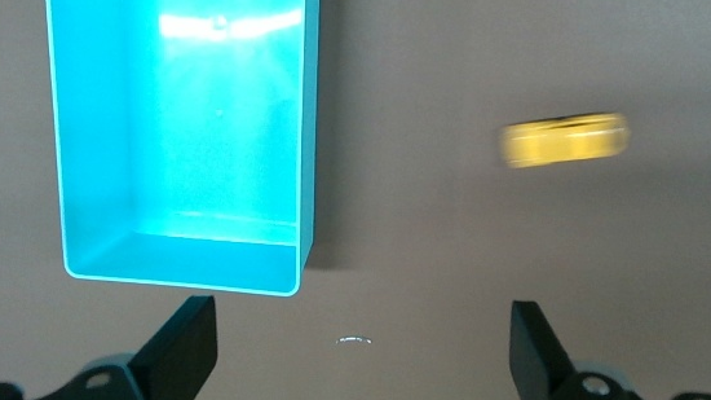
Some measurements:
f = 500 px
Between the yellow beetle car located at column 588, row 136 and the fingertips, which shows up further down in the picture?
the fingertips
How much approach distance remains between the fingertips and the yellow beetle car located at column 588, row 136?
about 37.5 cm
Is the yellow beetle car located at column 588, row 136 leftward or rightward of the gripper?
right
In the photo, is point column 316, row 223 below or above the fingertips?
above
